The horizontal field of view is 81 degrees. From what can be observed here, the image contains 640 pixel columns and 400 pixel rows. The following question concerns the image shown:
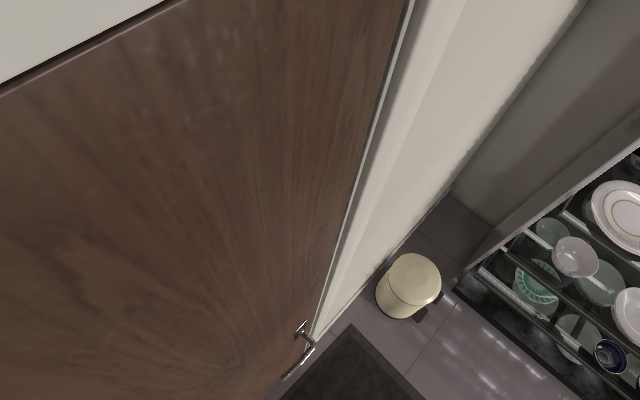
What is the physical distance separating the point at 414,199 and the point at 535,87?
932 mm

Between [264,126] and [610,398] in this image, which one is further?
[610,398]

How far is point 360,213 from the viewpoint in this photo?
494 millimetres

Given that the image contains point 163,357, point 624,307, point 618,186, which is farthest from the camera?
point 624,307

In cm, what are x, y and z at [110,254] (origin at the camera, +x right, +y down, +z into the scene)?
(-9.2, 2.4, 16.5)

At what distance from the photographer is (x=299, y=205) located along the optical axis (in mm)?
323

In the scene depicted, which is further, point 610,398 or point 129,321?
point 610,398

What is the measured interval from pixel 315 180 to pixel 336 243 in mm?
281

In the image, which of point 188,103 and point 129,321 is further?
point 129,321

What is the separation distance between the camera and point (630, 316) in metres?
1.454

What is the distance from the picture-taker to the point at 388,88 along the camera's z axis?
0.295m

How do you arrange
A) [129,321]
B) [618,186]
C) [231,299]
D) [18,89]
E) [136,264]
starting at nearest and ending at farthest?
[18,89] → [136,264] → [129,321] → [231,299] → [618,186]

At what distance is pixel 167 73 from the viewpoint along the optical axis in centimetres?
12.5

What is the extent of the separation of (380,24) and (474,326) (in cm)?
214.4

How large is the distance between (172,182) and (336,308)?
153.0cm

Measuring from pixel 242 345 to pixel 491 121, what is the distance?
4.282ft

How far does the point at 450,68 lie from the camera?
0.409 m

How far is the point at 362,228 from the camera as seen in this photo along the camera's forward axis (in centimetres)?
57.9

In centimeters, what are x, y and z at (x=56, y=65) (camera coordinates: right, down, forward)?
(-6.8, -3.5, 9.7)

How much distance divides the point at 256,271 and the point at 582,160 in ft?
5.371

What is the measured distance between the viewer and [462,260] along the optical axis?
221.8 centimetres

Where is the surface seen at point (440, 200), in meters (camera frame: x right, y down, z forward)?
(0.754, 0.003, 2.359)

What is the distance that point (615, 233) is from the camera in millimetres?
1226
